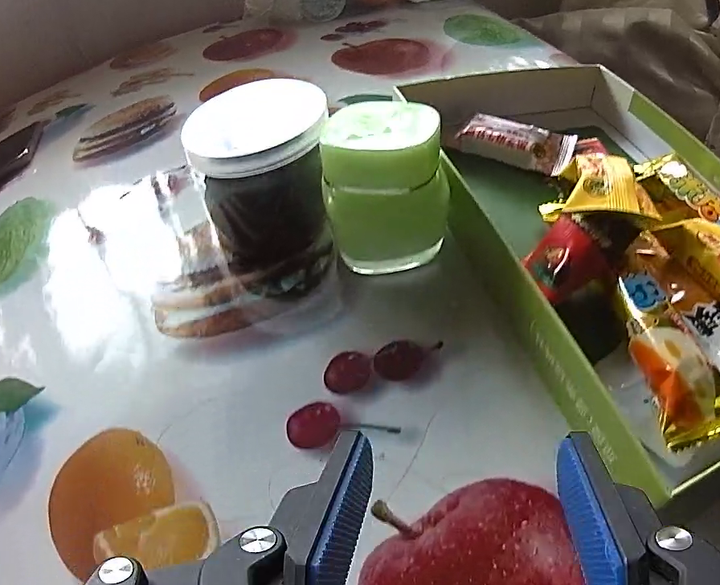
What's the distance to pixel (76, 289) from the camera position?
1: 24.2 centimetres
2: 37.5 centimetres
Answer:
1
From pixel (534, 362), how far is pixel (87, 19)?
1: 106.6 centimetres
2: 62.0 centimetres
3: 183.1 centimetres
Answer:
2
So how far away from us is pixel (472, 253) in this picture?
1: 12.1 centimetres
2: 21.8 centimetres
Answer:
2
Pixel (570, 251) vs pixel (305, 38), which is nearer the lens?
1: pixel (570, 251)
2: pixel (305, 38)
Answer:
1
